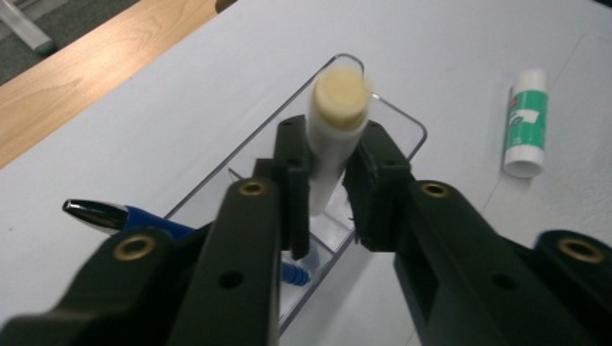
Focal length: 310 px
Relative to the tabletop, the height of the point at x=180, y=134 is 0mm.
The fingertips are 125mm off the tabletop.
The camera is 221mm above the tabletop.
